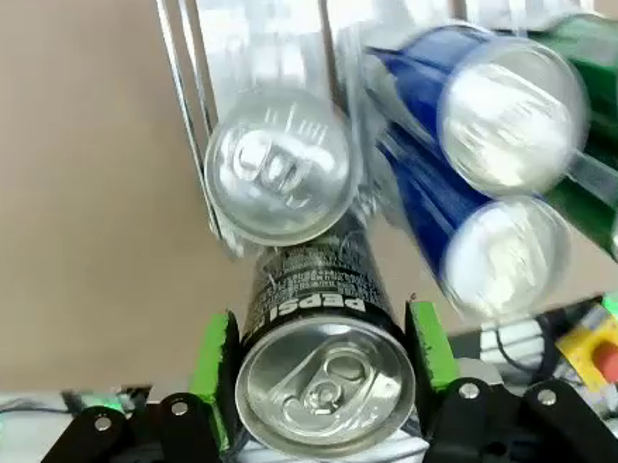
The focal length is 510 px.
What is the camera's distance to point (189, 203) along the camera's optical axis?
303 millimetres

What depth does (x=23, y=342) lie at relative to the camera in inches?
13.30

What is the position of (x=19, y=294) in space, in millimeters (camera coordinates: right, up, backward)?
(-204, -48, -320)

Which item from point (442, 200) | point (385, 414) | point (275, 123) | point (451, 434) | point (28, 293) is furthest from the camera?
point (28, 293)

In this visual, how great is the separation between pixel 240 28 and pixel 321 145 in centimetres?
12.7

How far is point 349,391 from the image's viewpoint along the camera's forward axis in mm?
133

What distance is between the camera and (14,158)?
279 millimetres

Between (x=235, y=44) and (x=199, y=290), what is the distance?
0.160m

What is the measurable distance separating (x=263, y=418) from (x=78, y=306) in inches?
9.63

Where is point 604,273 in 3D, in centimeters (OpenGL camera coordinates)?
(23.8, -3.7, -36.4)

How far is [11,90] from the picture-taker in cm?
26.1

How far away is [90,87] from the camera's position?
0.873 ft

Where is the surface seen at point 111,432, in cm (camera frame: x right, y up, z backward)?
(-4.2, -4.5, -10.0)

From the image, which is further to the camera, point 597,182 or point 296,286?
point 597,182

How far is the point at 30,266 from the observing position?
312mm

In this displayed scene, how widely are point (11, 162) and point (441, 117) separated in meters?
0.260

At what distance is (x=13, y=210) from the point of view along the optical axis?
11.53 inches

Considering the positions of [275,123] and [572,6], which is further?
[572,6]

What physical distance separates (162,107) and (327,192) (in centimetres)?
15.0

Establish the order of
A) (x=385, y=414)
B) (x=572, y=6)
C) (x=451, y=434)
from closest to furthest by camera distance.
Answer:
(x=451, y=434), (x=385, y=414), (x=572, y=6)

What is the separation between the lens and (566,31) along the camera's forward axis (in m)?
0.193

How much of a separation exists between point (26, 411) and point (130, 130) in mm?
439

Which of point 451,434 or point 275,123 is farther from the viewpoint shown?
point 275,123
